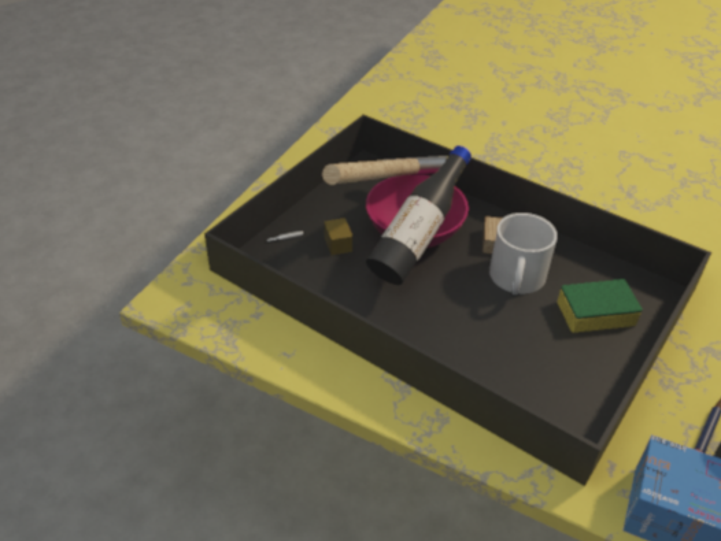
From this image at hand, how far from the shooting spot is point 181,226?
2226mm

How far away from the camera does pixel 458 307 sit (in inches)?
43.20

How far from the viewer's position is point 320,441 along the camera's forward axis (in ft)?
5.611

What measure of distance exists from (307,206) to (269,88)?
1670 mm

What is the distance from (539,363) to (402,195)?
0.367 meters

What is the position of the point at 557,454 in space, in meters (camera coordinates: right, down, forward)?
(0.227, 0.212, 0.897)

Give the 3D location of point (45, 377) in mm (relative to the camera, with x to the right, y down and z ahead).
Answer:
(-761, 259, 1816)

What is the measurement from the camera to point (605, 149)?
1393 millimetres

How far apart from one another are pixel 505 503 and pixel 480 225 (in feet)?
1.548

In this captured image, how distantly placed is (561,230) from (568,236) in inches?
0.53

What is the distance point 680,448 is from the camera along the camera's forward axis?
85.9 centimetres

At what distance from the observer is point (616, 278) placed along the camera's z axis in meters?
1.147

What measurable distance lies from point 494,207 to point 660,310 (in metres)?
0.305

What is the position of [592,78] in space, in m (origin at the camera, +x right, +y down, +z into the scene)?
(0.480, -0.398, 1.578)

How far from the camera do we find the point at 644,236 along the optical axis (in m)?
1.130

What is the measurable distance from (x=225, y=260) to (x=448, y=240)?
1.156 ft

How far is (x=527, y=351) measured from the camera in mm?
1042

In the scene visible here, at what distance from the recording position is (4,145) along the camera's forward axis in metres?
2.505
